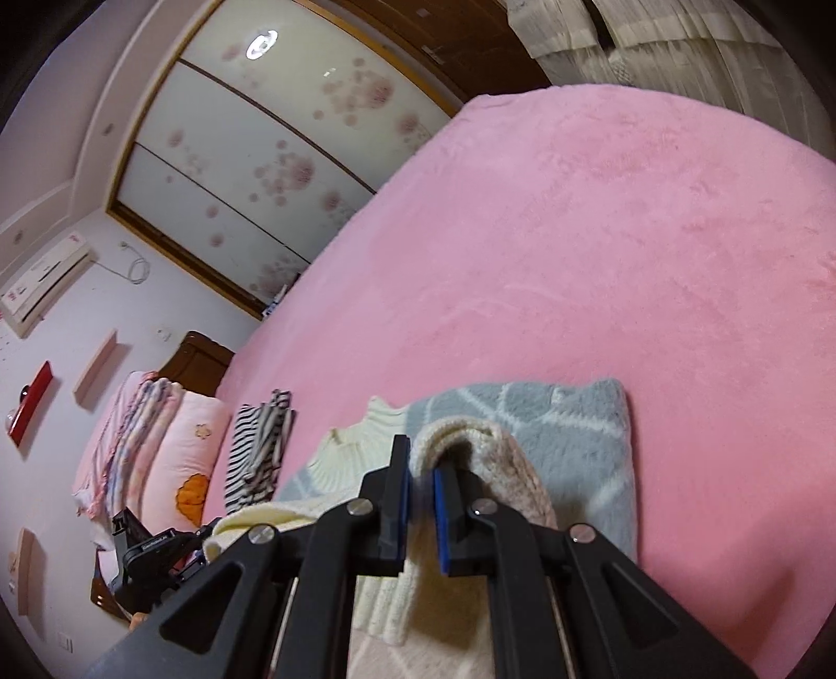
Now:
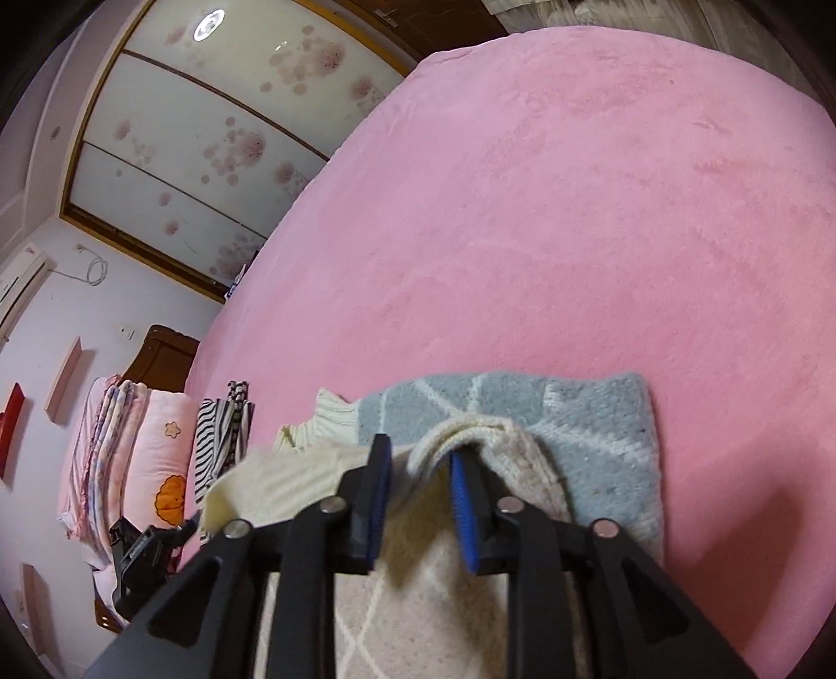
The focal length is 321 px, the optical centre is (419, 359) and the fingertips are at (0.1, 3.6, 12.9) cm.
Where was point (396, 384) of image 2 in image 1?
[442, 391]
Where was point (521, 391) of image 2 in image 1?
[536, 393]
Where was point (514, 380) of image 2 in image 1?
[532, 386]
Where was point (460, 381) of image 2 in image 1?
[493, 387]
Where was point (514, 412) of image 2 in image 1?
[531, 409]
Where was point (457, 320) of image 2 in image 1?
[494, 344]
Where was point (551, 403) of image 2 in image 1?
[556, 401]
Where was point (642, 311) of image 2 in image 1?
[627, 338]
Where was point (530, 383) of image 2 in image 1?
[543, 388]
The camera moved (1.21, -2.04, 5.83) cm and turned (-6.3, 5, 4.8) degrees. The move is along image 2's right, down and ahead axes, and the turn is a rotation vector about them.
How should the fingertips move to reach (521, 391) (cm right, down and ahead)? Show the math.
Match in image 1: (536, 393)
Lens distortion: small
Without the rotation = (536, 393) rotated by (6.3, -5, -4.8) degrees = (506, 349)
Shift in y = 349 - 391 = -42 px
Pixels from centre = 349 - 359 = -10 px
Depth = (focal length * move down - pixels from centre * move ahead) / shift = (321 * (-2.04) - (-10) * 5.83) / (-42) = (-654.84 - (-58.3)) / (-42) = -596.54 / (-42) = 14.2 cm
Right of the camera ~ 4.7 cm
Down from the camera ~ 1.5 cm
From the fingertips = (right, down, depth) - fingertips = (4.7, 1.5, 14.2) - (0.1, 3.6, 12.9) = (4.6, -2.1, 1.3) cm
Would the fingertips close on that exact spot? no
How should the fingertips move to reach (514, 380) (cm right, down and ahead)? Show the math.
Match in image 1: (532, 386)
Lens distortion: small
Without the rotation = (532, 386) rotated by (6.3, -5, -4.8) degrees = (502, 342)
Shift in y = 342 - 380 = -38 px
Pixels from centre = 342 - 359 = -17 px
Depth = (focal length * move down - pixels from centre * move ahead) / shift = (321 * (-2.04) - (-17) * 5.83) / (-38) = (-654.84 - (-99.11)) / (-38) = -555.73 / (-38) = 14.6 cm
Right of the camera ~ 4.5 cm
Down from the camera ~ 1.0 cm
From the fingertips = (right, down, depth) - fingertips = (4.5, 1.0, 14.6) - (0.1, 3.6, 12.9) = (4.4, -2.6, 1.7) cm
Would the fingertips close on that exact spot? no
